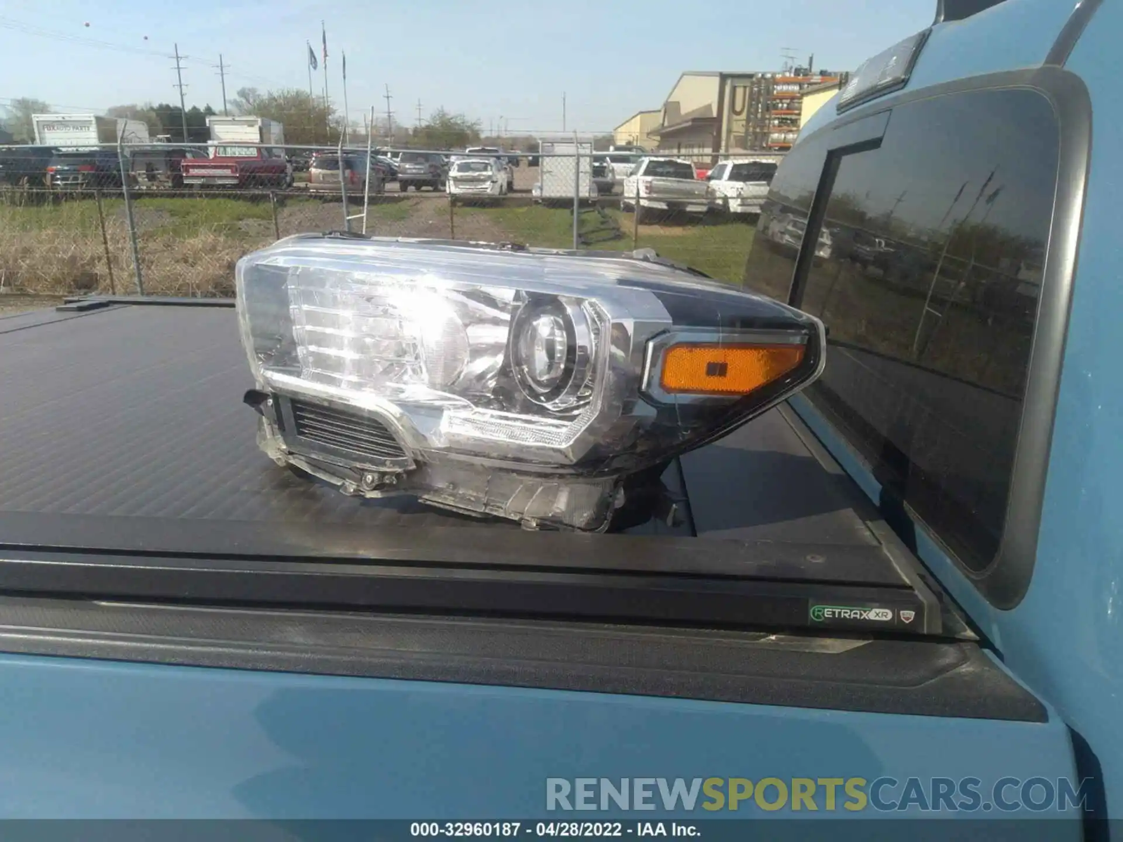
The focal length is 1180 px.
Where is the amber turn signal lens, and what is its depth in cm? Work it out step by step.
Location: (726, 367)
Opposite edges: (660, 375), (802, 359)
Apparent size = sqrt((802 - 660)^2 + (375 - 359)^2) = 143 px
True size: about 11.5 cm
Distance = focal length * true size / apparent size = 1180 * 11.5 / 143 = 94.9 cm
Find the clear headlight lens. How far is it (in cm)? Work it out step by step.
Location: (502, 369)
Opposite edges: (251, 361), (812, 379)
Apparent size = sqrt((812 - 251)^2 + (379 - 361)^2) = 561 px
True size: about 46.7 cm
Distance = focal length * true size / apparent size = 1180 * 46.7 / 561 = 98.2 cm
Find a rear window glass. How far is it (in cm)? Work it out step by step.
Location: (926, 295)
Opposite edges: (926, 100), (967, 565)
Apparent size = sqrt((967 - 926)^2 + (565 - 100)^2) = 467 px
True size: about 43.0 cm
Distance = focal length * true size / apparent size = 1180 * 43.0 / 467 = 108.7 cm
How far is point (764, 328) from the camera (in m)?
0.964
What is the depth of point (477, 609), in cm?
95.4
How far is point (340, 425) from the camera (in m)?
1.055
